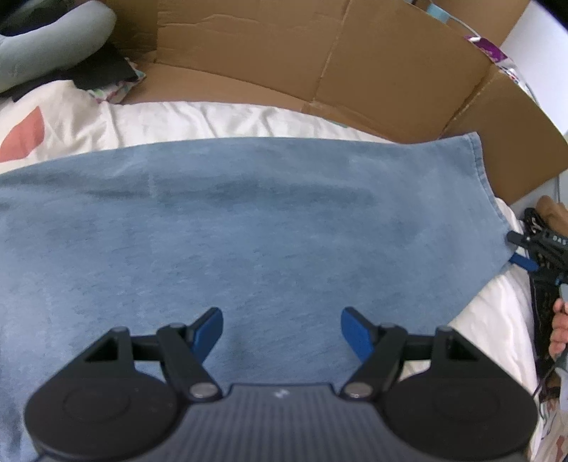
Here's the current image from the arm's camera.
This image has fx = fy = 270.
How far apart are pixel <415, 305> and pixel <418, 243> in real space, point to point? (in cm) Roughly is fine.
6 centimeters
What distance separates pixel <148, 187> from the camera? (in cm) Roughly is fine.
17 centimeters
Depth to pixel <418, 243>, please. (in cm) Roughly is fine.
23 centimeters
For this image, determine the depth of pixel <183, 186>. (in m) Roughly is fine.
0.18 meters
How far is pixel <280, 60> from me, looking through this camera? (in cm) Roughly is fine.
29 centimeters
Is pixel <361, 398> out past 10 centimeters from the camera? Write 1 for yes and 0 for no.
0
